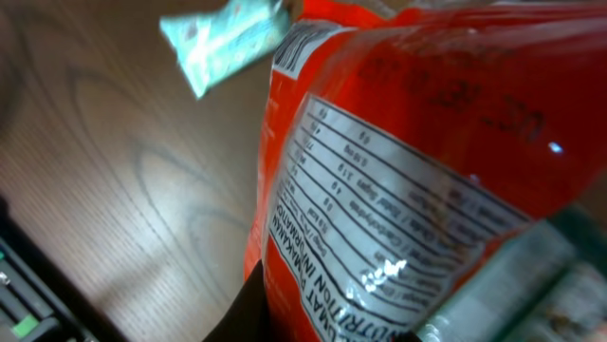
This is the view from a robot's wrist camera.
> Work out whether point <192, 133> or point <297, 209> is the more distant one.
point <192, 133>
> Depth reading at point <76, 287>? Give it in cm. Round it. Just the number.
35
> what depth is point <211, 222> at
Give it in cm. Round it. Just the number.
35
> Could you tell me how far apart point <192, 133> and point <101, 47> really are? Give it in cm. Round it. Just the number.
14
